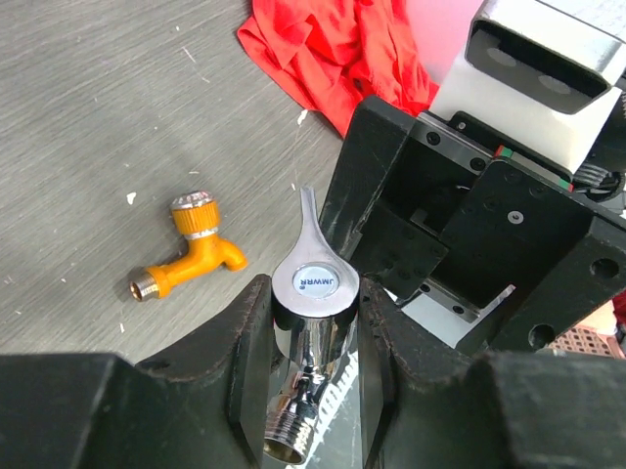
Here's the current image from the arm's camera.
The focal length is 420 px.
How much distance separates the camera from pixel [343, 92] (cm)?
around 53.4cm
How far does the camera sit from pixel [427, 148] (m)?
around 0.171m
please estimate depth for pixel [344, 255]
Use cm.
around 17.9cm
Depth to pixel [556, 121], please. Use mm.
around 146mm
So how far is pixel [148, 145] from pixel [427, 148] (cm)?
around 27.4cm
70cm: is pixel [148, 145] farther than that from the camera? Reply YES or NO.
NO
